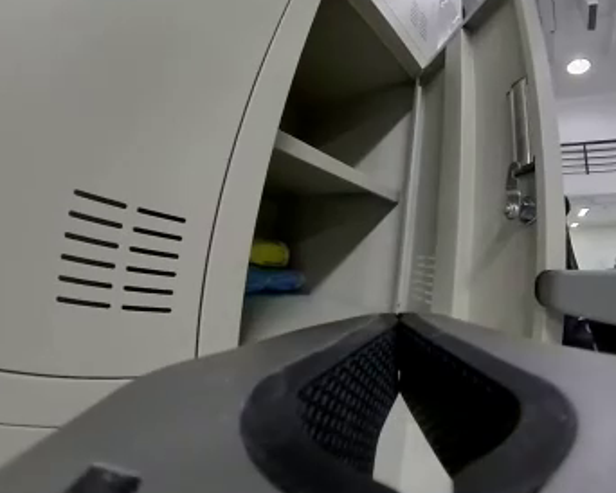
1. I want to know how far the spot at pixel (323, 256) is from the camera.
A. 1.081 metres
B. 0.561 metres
B.
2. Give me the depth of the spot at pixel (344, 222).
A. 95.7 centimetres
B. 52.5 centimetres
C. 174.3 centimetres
B.
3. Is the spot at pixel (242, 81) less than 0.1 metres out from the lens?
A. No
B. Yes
A.
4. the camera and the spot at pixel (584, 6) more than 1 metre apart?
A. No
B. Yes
B.
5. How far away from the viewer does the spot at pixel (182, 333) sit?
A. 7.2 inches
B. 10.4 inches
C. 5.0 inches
A.
